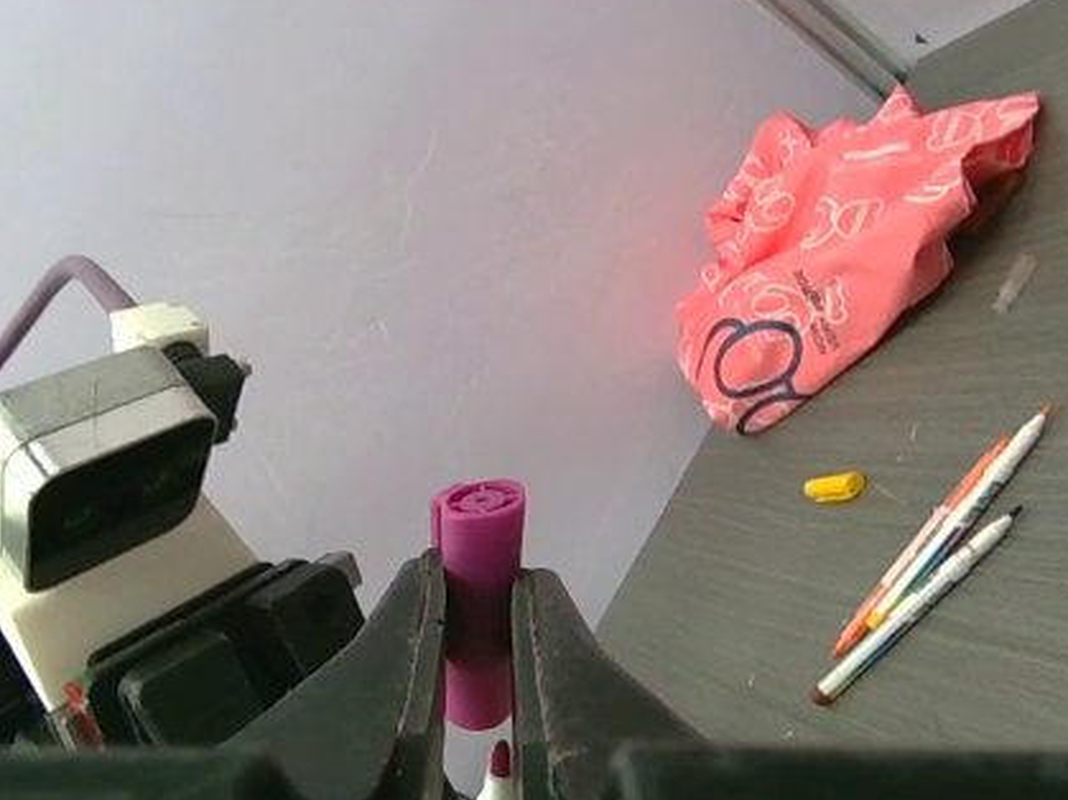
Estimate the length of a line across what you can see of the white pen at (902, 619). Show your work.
True span ≈ 13.4 cm
Edges: (815, 702), (1021, 508)
Span in the image = sqrt((1021 - 815)^2 + (702 - 508)^2) = 283 px
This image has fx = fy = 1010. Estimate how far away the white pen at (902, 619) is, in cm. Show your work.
Depth = focal length * true span / span in the image = 1010 * 13.4 / 283 = 47.8 cm
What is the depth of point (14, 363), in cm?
70.8
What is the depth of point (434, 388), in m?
0.796
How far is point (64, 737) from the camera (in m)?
0.207
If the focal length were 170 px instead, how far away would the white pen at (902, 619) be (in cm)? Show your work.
Depth = focal length * true span / span in the image = 170 * 13.4 / 283 = 8.0 cm
